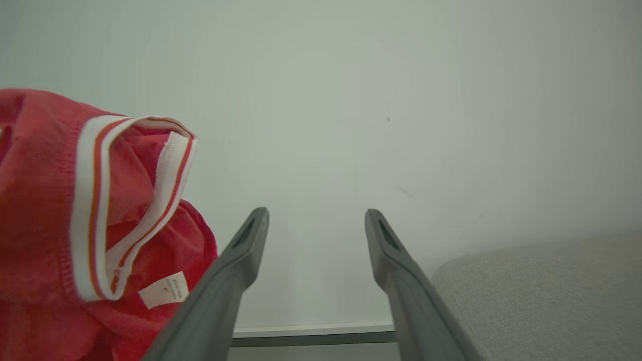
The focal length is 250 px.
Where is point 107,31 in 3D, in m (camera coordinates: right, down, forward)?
(-0.483, -0.383, 0.529)

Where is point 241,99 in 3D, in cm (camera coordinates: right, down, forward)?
(-17.2, -22.2, 53.5)

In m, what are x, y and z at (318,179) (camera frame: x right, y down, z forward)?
(-0.005, -0.049, 0.565)

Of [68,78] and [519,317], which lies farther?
[68,78]

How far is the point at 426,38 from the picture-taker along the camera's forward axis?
45.4 centimetres

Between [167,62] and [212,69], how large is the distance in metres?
0.11

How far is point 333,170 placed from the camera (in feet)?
1.82

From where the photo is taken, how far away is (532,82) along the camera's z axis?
448mm

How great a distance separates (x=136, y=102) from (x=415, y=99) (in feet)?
2.07

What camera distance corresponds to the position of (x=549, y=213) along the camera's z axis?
51.7cm

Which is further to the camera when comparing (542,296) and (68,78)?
(68,78)

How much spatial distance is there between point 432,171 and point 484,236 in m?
0.20

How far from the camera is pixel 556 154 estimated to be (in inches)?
18.92

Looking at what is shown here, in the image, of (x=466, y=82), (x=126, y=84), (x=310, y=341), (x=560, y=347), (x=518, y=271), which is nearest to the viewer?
(x=560, y=347)

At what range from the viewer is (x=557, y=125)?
1.520 ft

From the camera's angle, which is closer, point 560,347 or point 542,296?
point 560,347

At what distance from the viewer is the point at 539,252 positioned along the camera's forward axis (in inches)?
14.77

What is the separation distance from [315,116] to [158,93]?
37.0 centimetres

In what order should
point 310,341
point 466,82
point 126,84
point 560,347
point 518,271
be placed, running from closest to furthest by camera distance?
point 560,347 < point 518,271 < point 466,82 < point 126,84 < point 310,341

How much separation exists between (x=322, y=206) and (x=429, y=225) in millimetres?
250

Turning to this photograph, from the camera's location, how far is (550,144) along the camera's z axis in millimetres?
476

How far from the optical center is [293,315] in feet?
2.28

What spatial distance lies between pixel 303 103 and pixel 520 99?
42.9cm
